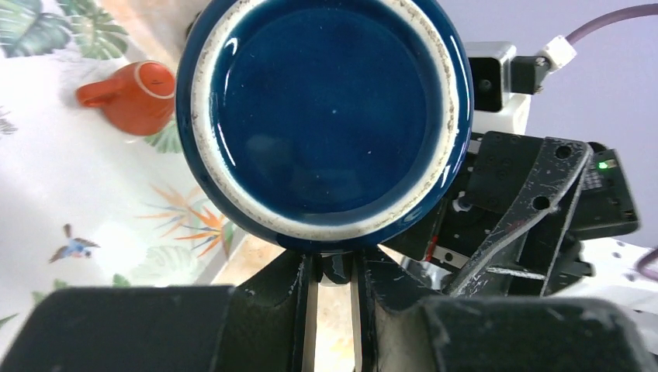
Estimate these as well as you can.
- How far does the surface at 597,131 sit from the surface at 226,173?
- Roughly 68.2 cm in a straight line.
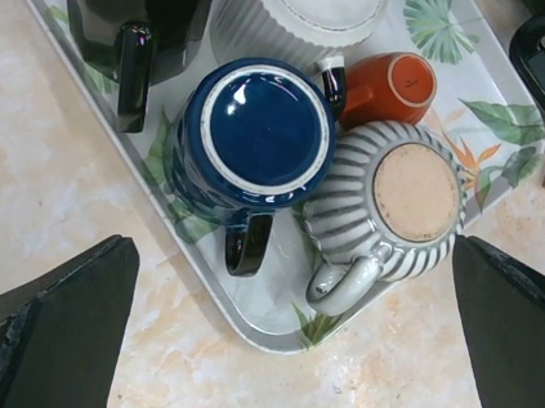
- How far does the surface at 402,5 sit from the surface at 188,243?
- Roughly 25.5 cm in a straight line.
